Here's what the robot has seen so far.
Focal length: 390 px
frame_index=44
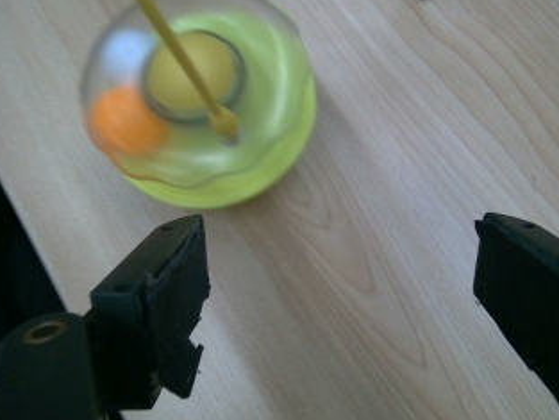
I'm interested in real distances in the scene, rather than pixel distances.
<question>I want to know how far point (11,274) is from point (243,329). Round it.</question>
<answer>0.15 meters.</answer>
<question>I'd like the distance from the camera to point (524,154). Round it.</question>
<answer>0.20 meters.</answer>
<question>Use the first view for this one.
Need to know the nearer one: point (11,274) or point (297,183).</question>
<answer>Point (297,183).</answer>
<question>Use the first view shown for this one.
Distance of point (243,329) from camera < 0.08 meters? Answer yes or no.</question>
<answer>No.</answer>
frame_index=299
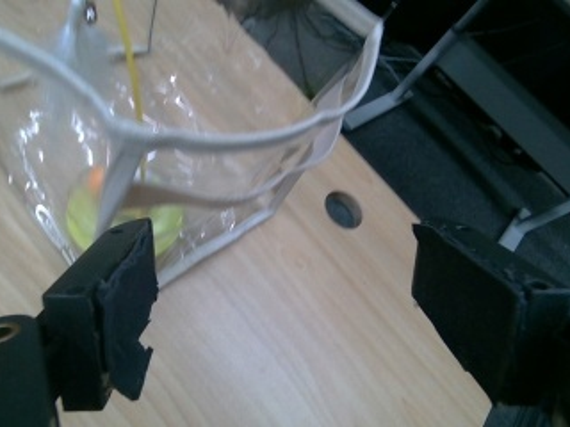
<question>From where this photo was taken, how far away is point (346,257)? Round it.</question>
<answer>0.43 meters.</answer>
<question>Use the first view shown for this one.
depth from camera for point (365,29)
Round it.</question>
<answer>0.21 meters.</answer>
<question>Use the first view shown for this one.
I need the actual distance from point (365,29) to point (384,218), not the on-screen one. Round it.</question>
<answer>0.11 meters.</answer>
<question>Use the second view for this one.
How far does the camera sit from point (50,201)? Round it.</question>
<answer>0.31 meters.</answer>
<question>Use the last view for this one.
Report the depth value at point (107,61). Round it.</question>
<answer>0.40 meters.</answer>
